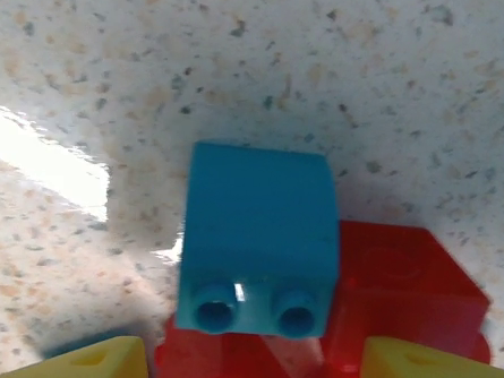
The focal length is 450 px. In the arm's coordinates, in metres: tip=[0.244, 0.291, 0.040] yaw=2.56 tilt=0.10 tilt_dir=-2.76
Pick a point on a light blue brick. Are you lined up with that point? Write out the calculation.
Light blue brick: at (262, 239)
Spot straight below the gripper: (245, 280)
Offset right in the image: about 0.002 m
Offset up in the image: about 0.026 m
Image right, in the arm's axes = (cos(yaw), sin(yaw)) = (cos(2.56), sin(2.56)) = (-0.836, 0.549)
Image up, in the arm's axes = (-sin(yaw), cos(yaw)) = (-0.549, -0.836)
Move = offset right * image right + offset up * image up = 0.002 * (-0.836, 0.549) + 0.026 * (-0.549, -0.836) = (-0.016, -0.021) m
New position = tip + move = (0.244, 0.291) + (-0.016, -0.021) = (0.228, 0.270) m
Length of the move = sqrt((-0.016)^2 + (-0.021)^2) = 0.026 m
Lined up (within 0.02 m)? 0.026 >= 0.02, so no
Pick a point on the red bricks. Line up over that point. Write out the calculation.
Red bricks: at (406, 297)
Spot straight below the gripper: (245, 280)
Offset right in the image: about 0.030 m
Offset up in the image: about 0.014 m (measured in the arm's xy plane; from this camera angle, the point appears below the landing spot)
Image right, in the arm's axes = (cos(yaw), sin(yaw)) = (cos(2.56), sin(2.56)) = (-0.836, 0.549)
Image up, in the arm's axes = (-sin(yaw), cos(yaw)) = (-0.549, -0.836)
Move = offset right * image right + offset up * image up = 0.030 * (-0.836, 0.549) + 0.014 * (-0.549, -0.836) = (-0.033, 0.005) m
New position = tip + move = (0.244, 0.291) + (-0.033, 0.005) = (0.211, 0.296) m
Length of the move = sqrt((-0.033)^2 + 0.005^2) = 0.033 m
Lined up to begin with (within 0.02 m)? 0.033 >= 0.02, so no
